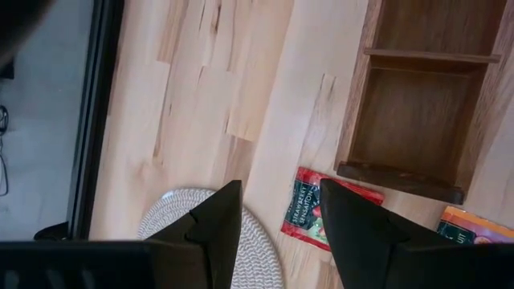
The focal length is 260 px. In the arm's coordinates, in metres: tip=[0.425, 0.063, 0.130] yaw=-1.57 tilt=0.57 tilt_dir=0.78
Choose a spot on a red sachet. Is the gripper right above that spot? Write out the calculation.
Red sachet: at (309, 216)
Where the gripper would land: (332, 174)
Offset right in the picture: about -0.020 m
Offset up in the picture: about -0.038 m
Picture right, in the arm's axes = (cos(yaw), sin(yaw)) = (cos(-1.57), sin(-1.57)) = (0.001, -1.000)
Picture up, in the arm's axes = (-sin(yaw), cos(yaw)) = (1.000, 0.001)
Move = offset right * picture right + offset up * picture up = -0.020 * (0.001, -1.000) + (-0.038) * (1.000, 0.001) = (-0.038, 0.020) m
New position = tip + move = (0.425, 0.063) + (-0.038, 0.020) = (0.387, 0.083) m
Length of the move = sqrt((-0.038)^2 + 0.020^2) = 0.043 m
Lined up (within 0.02 m)? 0.043 >= 0.02, so no
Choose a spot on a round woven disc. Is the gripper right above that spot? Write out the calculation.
Round woven disc: at (178, 207)
Where the gripper would land: (332, 174)
Offset right in the picture: about -0.170 m
Offset up in the picture: about -0.041 m
Picture right, in the arm's axes = (cos(yaw), sin(yaw)) = (cos(-1.57), sin(-1.57)) = (0.001, -1.000)
Picture up, in the arm's axes = (-sin(yaw), cos(yaw)) = (1.000, 0.001)
Move = offset right * picture right + offset up * picture up = -0.170 * (0.001, -1.000) + (-0.041) * (1.000, 0.001) = (-0.041, 0.170) m
New position = tip + move = (0.425, 0.063) + (-0.041, 0.170) = (0.384, 0.233) m
Length of the move = sqrt((-0.041)^2 + 0.170^2) = 0.175 m
Lined up (within 0.02 m)? 0.175 >= 0.02, so no
